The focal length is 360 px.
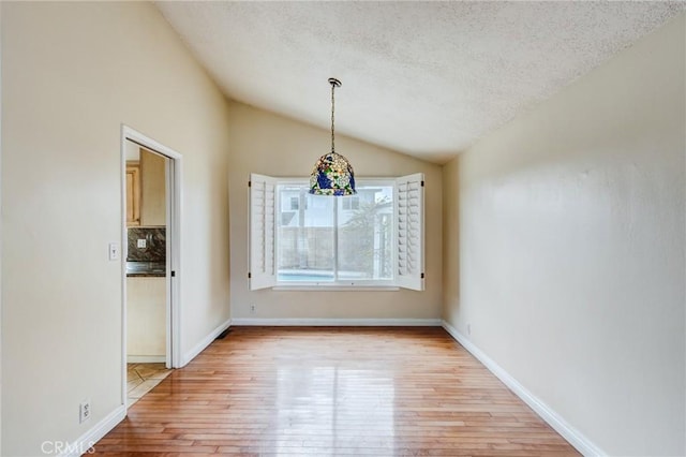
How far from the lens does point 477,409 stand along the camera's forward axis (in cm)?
274

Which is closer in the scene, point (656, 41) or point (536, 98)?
point (656, 41)

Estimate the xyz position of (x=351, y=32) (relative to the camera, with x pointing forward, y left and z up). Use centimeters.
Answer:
(252, -6, 139)

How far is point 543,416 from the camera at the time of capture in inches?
101

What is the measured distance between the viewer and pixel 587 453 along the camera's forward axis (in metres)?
2.14

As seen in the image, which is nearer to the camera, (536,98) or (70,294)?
(70,294)

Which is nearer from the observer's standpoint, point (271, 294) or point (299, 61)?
point (299, 61)

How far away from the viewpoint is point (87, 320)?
2215 mm

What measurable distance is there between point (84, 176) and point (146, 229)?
1.99 meters

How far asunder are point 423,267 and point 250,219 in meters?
2.38

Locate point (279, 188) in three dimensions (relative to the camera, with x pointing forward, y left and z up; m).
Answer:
(5.14, 0.92, 0.58)

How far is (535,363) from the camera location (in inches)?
108

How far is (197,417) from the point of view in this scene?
260 cm

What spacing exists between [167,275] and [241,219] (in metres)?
1.68

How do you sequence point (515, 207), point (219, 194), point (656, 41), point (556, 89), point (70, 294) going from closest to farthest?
point (656, 41), point (70, 294), point (556, 89), point (515, 207), point (219, 194)

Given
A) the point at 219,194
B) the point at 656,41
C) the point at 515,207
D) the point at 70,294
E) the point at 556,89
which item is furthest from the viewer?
the point at 219,194

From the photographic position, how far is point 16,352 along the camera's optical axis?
173 centimetres

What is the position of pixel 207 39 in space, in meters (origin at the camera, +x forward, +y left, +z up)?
(3.31, 1.27, 1.77)

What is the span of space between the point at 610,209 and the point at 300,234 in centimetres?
380

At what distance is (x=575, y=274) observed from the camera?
7.48 ft

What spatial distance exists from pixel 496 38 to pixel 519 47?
15cm

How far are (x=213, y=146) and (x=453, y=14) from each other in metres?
3.37

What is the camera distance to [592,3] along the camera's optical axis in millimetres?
1681
